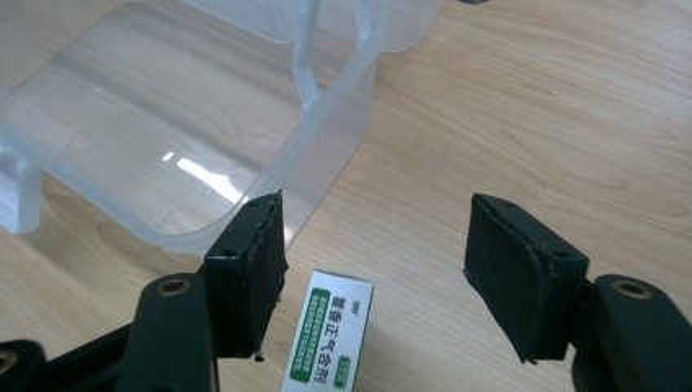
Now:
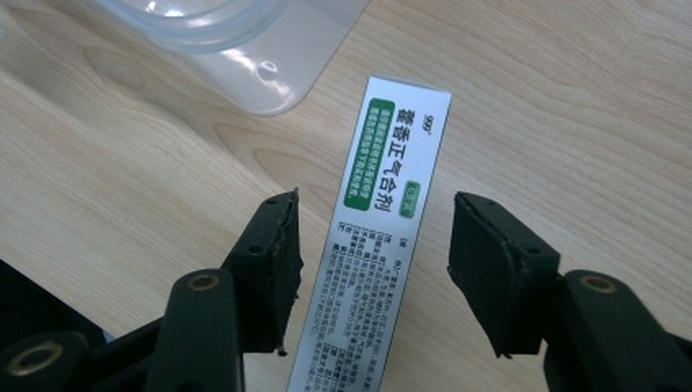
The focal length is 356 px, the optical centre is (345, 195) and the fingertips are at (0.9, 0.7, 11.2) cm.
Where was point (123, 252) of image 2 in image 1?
out of view
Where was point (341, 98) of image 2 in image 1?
[309, 263]
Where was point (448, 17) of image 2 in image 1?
[393, 195]
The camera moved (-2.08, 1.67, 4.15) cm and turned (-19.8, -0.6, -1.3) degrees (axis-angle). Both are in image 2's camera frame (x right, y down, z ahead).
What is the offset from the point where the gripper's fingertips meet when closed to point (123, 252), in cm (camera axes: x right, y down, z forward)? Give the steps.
Match in image 1: out of view, so can't triangulate
Depth by eye ≈ 20.5 cm
Right of the camera = (x − centre x) × depth / focal length = (123 − 345) × 20.5 / 356 = -12.8 cm
Down from the camera = (y − centre y) × depth / focal length = (252 − 195) × 20.5 / 356 = 3.3 cm
Offset = (right, down, depth) − fingertips = (-12.8, 3.3, 20.5) − (0.9, 0.7, 11.2) = (-13.7, 2.6, 9.3) cm
Is that point where the fingertips would close? no
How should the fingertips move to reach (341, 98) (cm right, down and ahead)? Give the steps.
Match in image 1: (309, 263)
Lens distortion: small
Without the rotation = (309, 263) rotated by (19.8, 0.6, 1.3) degrees = (313, 138)
Disparity in y = 138 − 98 = 40 px
Pixels from centre = 138 − 195 = -57 px
Depth = (focal length × move down − pixels from centre × move ahead) / disparity = (356 × 1.67 − (-57) × 4.15) / 40 = (594.52 − (-236.55)) / 40 = 831.07 / 40 = 20.8 cm
Right of the camera = (x − centre x) × depth / focal length = (341 − 345) × 20.8 / 356 = -0.2 cm
Down from the camera = (y − centre y) × depth / focal length = (98 − 195) × 20.8 / 356 = -5.7 cm
Offset = (right, down, depth) − fingertips = (-0.2, -5.7, 20.8) − (0.9, 0.7, 11.2) = (-1.1, -6.4, 9.6) cm
Is that point where the fingertips would close? no
